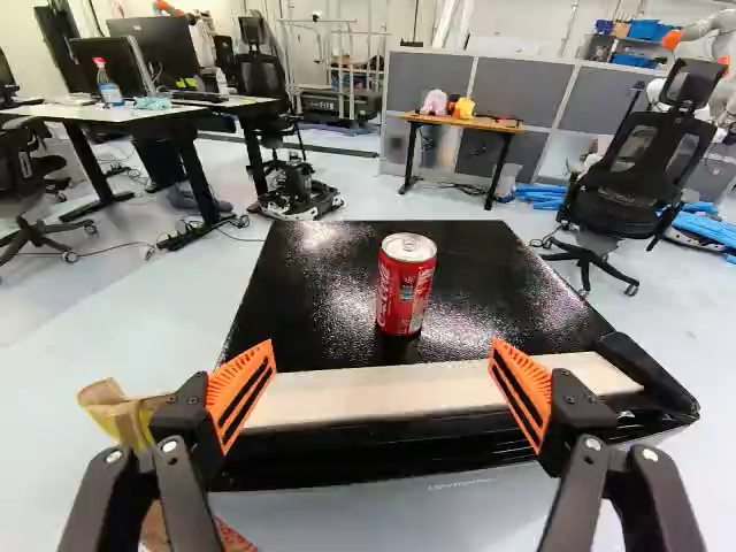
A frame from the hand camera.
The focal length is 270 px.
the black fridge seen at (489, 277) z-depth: 0.4 meters
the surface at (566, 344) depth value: 0.3 meters
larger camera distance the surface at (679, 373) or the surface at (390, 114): the surface at (390, 114)
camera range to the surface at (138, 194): 2.5 meters
